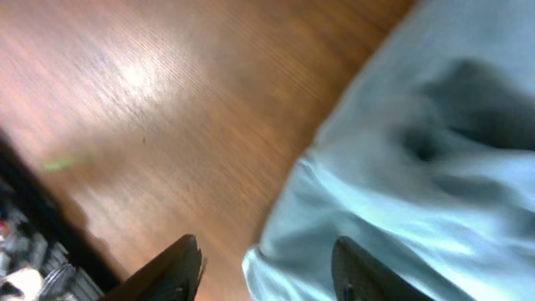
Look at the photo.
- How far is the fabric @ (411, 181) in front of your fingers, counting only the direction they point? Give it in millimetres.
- Approximately 28 millimetres.
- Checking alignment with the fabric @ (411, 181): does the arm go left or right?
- Confirmed: right.
